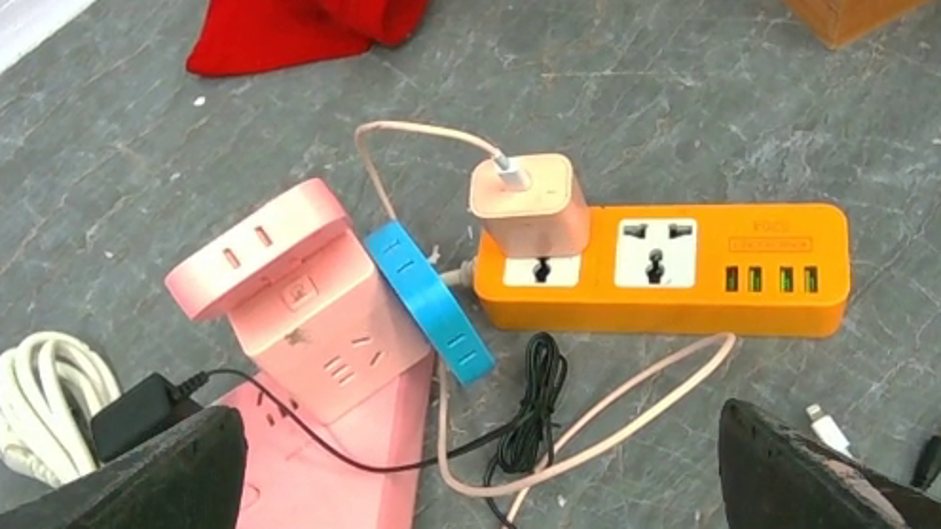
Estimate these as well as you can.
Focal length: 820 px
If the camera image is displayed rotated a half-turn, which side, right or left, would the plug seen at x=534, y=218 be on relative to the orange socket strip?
right
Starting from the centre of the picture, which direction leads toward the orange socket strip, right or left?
right
